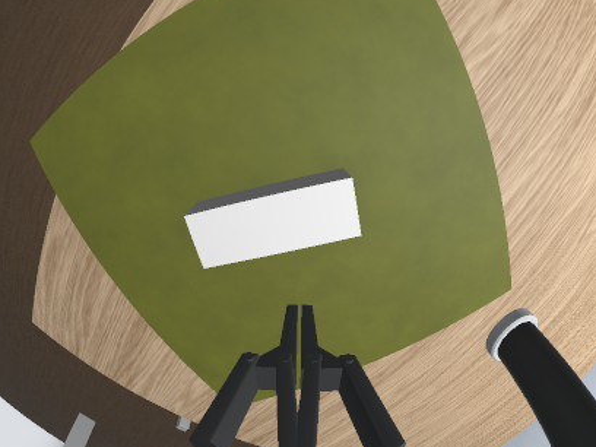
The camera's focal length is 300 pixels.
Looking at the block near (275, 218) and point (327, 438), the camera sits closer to the block near (275, 218).
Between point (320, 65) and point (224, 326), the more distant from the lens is point (224, 326).
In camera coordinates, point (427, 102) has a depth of 233 millimeters.
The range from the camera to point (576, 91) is 222 millimeters.
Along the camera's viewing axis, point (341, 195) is 225 millimeters out.
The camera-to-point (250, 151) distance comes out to 246 millimeters.
